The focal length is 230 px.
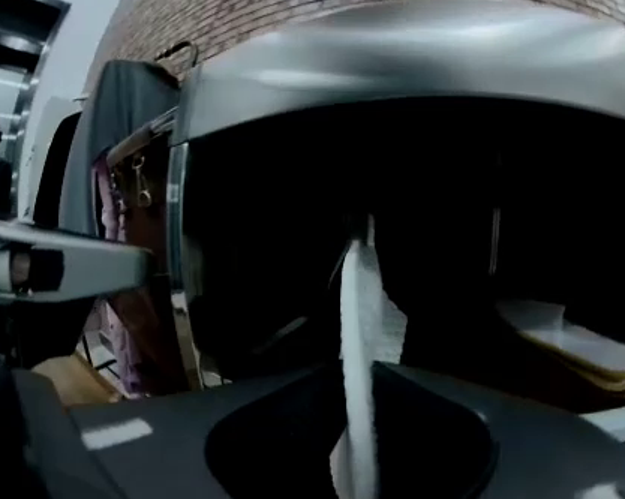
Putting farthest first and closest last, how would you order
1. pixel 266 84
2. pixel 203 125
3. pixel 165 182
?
1. pixel 165 182
2. pixel 203 125
3. pixel 266 84

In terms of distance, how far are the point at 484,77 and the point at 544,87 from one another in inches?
1.31

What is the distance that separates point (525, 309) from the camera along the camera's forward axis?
0.801 feet

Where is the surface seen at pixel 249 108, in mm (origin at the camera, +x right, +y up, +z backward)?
(-47, 97, -145)

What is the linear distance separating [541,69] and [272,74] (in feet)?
0.541

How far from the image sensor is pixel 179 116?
18.4cm

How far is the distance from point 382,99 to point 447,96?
3.4 cm

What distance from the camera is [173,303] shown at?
0.662 feet

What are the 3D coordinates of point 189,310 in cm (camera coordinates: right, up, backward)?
(-11.1, -5.4, -19.4)

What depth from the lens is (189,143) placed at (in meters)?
0.180

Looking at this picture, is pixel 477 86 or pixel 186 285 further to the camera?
pixel 186 285

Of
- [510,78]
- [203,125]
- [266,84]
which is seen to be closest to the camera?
[510,78]

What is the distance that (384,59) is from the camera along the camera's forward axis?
0.327 feet

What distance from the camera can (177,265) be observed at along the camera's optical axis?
7.55 inches

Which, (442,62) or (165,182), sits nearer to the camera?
(442,62)

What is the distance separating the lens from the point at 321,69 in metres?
0.118

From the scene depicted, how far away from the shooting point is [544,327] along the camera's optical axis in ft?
0.631

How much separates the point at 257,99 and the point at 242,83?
0.084ft

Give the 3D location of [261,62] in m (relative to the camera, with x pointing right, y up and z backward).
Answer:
(-0.043, 0.134, -0.138)

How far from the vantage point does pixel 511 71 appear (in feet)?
0.224

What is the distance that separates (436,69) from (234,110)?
137mm

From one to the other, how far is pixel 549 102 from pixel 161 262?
0.380 metres
